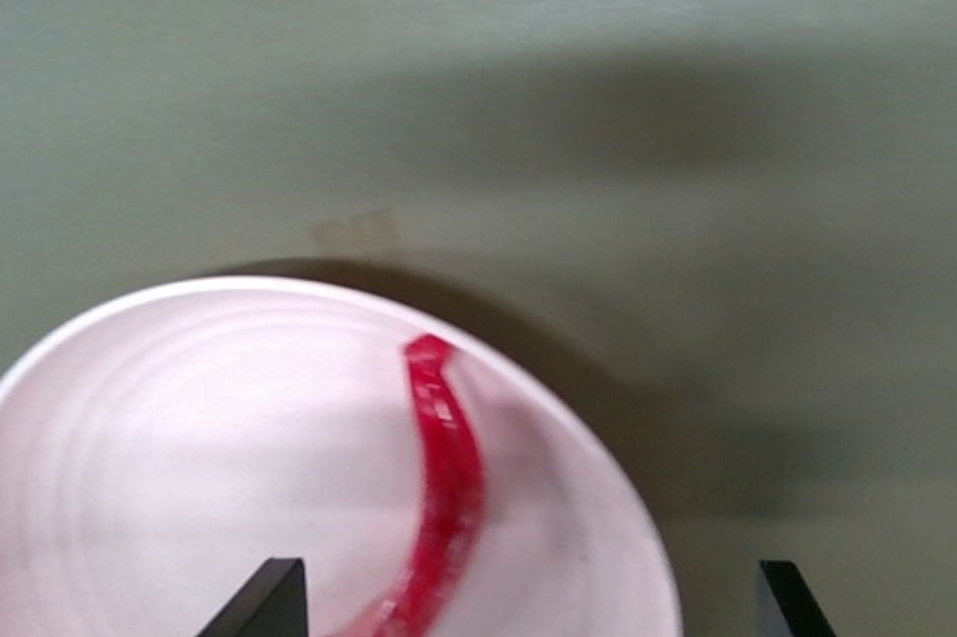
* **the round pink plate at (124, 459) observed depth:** 21 centimeters
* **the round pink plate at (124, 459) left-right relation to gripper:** Left
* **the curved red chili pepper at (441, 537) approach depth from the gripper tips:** 4 centimeters
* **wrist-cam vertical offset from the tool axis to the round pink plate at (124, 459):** Up: 1 centimeter
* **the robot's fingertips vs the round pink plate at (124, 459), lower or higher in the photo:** Lower
